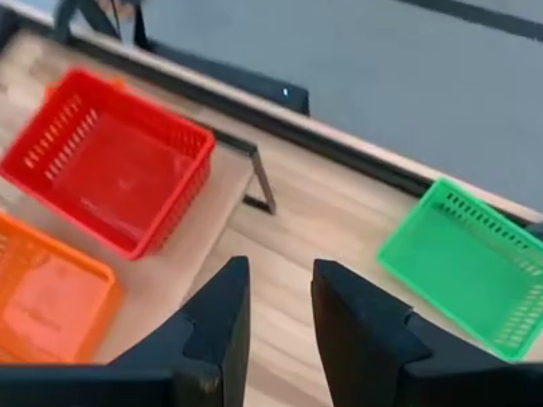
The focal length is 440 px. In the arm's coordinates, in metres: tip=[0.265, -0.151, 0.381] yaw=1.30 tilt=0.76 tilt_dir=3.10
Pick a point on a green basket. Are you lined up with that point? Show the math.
Green basket: at (464, 255)
Spot straight below the gripper: (328, 344)
Error right in the image ≈ 0.154 m
Error up in the image ≈ 0.093 m
Image right, in the arm's axes = (cos(yaw), sin(yaw)) = (cos(1.30), sin(1.30)) = (0.267, 0.964)
Image up, in the arm's axes = (-sin(yaw), cos(yaw)) = (-0.964, 0.267)
Move = error right × image right + error up × image up = 0.154 × (0.267, 0.964) + 0.093 × (-0.964, 0.267) = (-0.049, 0.173) m
Goal = tip + move = (0.265, -0.151) + (-0.049, 0.173) = (0.216, 0.022) m
Length of the move = √((-0.049)² + 0.173²) = 0.180 m
Lined up (within 0.02 m)? 0.180 ≥ 0.02, so no
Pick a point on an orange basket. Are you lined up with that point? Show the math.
Orange basket: at (12, 301)
Spot straight below the gripper: (328, 344)
Error right in the image ≈ -0.274 m
Error up in the image ≈ 0.029 m
Image right, in the arm's axes = (cos(yaw), sin(yaw)) = (cos(1.30), sin(1.30)) = (0.267, 0.964)
Image up, in the arm's axes = (-sin(yaw), cos(yaw)) = (-0.964, 0.267)
Move = error right × image right + error up × image up = -0.274 × (0.267, 0.964) + 0.029 × (-0.964, 0.267) = (-0.101, -0.256) m
Goal = tip + move = (0.265, -0.151) + (-0.101, -0.256) = (0.164, -0.407) m
Length of the move = √((-0.101)² + (-0.256)²) = 0.275 m
Lined up (within 0.02 m)? 0.275 ≥ 0.02, so no
